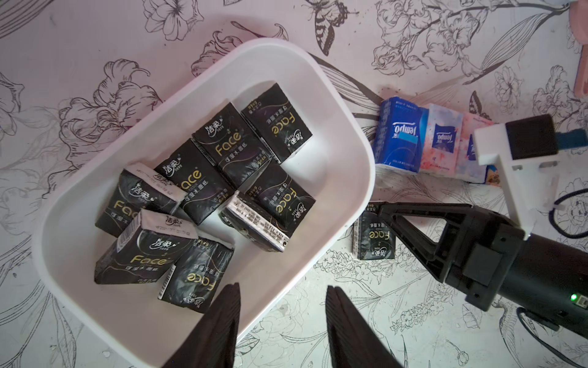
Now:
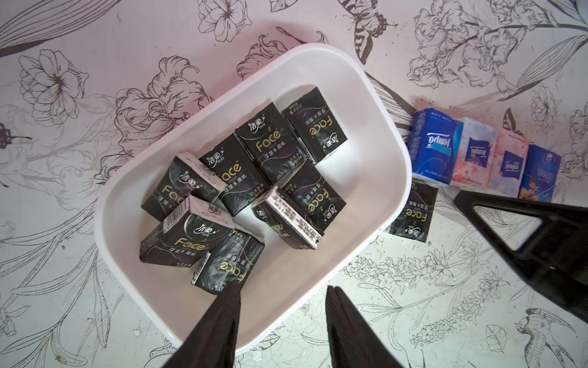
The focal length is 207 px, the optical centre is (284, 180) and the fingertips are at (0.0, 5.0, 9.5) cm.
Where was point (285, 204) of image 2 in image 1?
[248, 208]
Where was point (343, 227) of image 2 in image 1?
[313, 225]
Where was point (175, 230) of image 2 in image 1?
[128, 248]
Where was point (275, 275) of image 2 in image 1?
[247, 280]
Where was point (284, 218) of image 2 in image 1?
[248, 224]
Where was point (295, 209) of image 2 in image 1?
[260, 212]
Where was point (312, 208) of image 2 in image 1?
[280, 209]
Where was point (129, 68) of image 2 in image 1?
[70, 74]
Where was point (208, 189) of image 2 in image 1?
[164, 200]
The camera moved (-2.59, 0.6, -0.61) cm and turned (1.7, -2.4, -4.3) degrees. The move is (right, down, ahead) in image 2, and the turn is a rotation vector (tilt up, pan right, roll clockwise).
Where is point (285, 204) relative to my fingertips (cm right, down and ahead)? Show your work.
Match in image 1: (248, 208)
Lens distortion: small
Without the rotation = (248, 208) rotated by (-1.7, 2.4, 4.3) degrees = (255, 212)
Shift in x = 255 − 285 = -30 px
Pixels from centre = 255 − 284 = -29 px
Depth = (focal length × move right − pixels from centre × move ahead) ÷ shift = (207 × (-2.59) − (-29) × (-0.61)) ÷ (-30) = (-536.13 − 17.69) ÷ (-30) = -553.82 ÷ (-30) = 18.5 cm
Right of the camera = (x − centre x) × depth ÷ focal length = (285 − 284) × 18.5 ÷ 207 = 0.1 cm
Down from the camera = (y − centre y) × depth ÷ focal length = (204 − 180) × 18.5 ÷ 207 = 2.1 cm
Offset = (right, down, depth) − fingertips = (0.1, 2.1, 18.5) − (0.0, 5.0, 9.5) = (0.1, -2.9, 9.0) cm
Between the fingers? no
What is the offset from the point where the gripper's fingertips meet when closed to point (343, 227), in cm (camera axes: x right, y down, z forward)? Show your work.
Match in image 1: (313, 225)
Lens distortion: small
Without the rotation = (313, 225) rotated by (-1.7, 2.4, 4.3) degrees = (318, 234)
Shift in x = 318 − 343 = -25 px
Pixels from centre = 318 − 284 = 34 px
Depth = (focal length × move right − pixels from centre × move ahead) ÷ shift = (207 × (-2.59) − 34 × (-0.61)) ÷ (-25) = (-536.13 − (-20.74)) ÷ (-25) = -515.39 ÷ (-25) = 20.6 cm
Right of the camera ≈ 5.9 cm
Down from the camera ≈ 4.4 cm
Offset = (right, down, depth) − fingertips = (5.9, 4.4, 20.6) − (0.0, 5.0, 9.5) = (5.9, -0.6, 11.1) cm
Between the fingers? no
